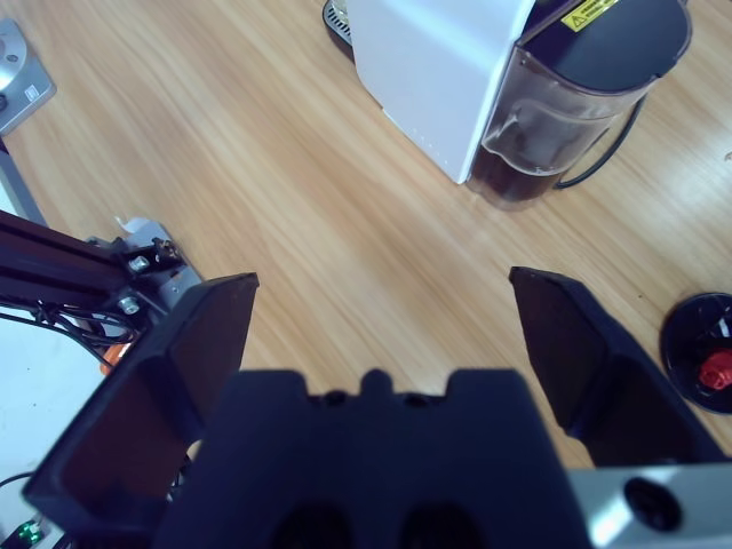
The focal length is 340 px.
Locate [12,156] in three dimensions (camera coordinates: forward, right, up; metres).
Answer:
(0.410, -0.461, 0.170)

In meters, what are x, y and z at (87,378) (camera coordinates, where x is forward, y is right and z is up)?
(0.352, -0.302, -0.092)

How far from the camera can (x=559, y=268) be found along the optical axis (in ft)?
1.098

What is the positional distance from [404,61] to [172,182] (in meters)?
0.282

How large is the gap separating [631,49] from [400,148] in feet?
0.718

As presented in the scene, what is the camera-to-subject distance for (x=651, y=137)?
352mm

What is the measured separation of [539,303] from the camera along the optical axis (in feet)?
0.361

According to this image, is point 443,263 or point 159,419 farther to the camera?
point 443,263

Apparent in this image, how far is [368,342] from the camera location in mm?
334

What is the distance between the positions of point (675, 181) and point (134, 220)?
0.575 m

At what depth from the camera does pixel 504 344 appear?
325mm

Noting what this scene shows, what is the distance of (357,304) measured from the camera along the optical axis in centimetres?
34.2

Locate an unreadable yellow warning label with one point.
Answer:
(589, 15)

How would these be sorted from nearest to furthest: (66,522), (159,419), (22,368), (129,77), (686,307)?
(66,522) → (159,419) → (686,307) → (22,368) → (129,77)

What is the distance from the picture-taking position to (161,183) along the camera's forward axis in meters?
0.384

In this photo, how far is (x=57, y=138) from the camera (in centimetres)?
40.8

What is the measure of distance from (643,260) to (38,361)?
2.094ft

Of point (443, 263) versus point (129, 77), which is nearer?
point (443, 263)
